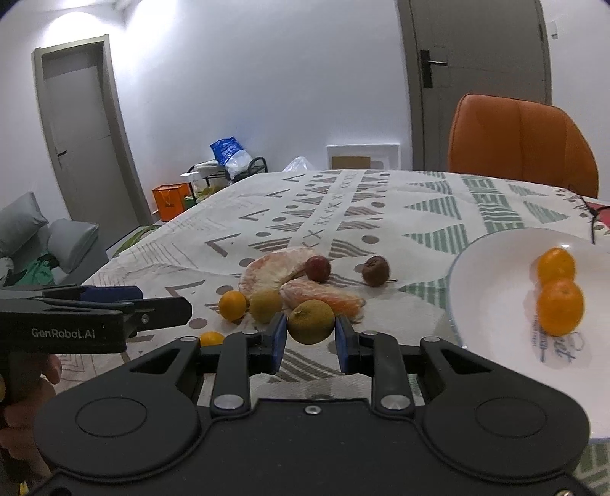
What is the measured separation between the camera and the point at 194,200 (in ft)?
7.05

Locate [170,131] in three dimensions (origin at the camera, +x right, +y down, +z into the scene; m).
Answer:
(-1.247, -1.052, 2.122)

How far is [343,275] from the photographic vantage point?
0.862 ft

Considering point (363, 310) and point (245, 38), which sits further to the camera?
point (245, 38)

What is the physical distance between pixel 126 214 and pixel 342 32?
8.081 feet

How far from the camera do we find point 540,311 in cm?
15.4

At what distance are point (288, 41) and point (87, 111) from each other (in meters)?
1.90

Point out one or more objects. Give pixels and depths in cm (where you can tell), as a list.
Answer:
- small oranges (559, 305)
- orange chair (519, 141): 57.9 cm
- white plate (492, 275): 19.9 cm

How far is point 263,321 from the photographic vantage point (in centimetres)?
21.9

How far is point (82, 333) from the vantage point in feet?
0.32

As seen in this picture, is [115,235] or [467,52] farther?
[115,235]

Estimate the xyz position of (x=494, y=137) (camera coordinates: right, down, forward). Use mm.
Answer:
(467, -292, 582)

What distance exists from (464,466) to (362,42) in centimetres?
180.2

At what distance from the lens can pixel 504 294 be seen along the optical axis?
0.629 ft

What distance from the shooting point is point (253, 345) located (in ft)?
0.31

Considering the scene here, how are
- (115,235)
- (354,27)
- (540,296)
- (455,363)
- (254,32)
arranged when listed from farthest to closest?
1. (115,235)
2. (254,32)
3. (354,27)
4. (540,296)
5. (455,363)

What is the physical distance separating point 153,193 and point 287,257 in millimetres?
2623

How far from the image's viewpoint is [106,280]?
312 mm
